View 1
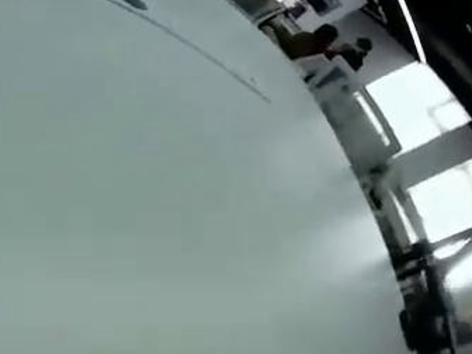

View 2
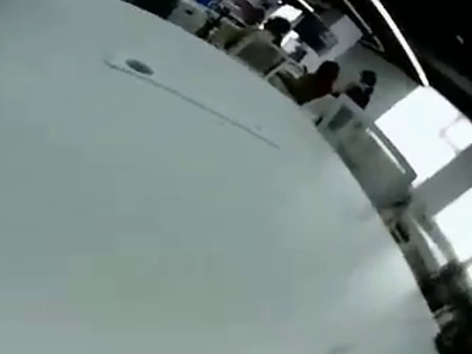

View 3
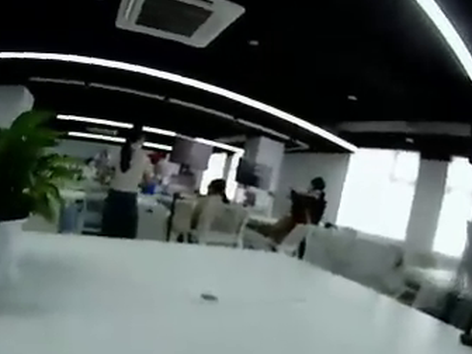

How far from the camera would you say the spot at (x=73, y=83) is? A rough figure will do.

approx. 463 cm

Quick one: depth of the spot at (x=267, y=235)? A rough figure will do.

approx. 340 cm

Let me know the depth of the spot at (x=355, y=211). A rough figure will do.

approx. 543 cm

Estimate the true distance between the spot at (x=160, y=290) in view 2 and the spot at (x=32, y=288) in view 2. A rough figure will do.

approx. 7 cm

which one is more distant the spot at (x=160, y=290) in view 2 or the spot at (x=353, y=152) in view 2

the spot at (x=353, y=152) in view 2

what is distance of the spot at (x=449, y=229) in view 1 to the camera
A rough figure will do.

approx. 357 cm

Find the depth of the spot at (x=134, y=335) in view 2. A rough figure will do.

approx. 11 cm

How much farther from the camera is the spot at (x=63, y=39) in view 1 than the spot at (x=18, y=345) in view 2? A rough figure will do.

9 cm

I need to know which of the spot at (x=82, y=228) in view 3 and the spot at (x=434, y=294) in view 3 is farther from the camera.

the spot at (x=82, y=228) in view 3

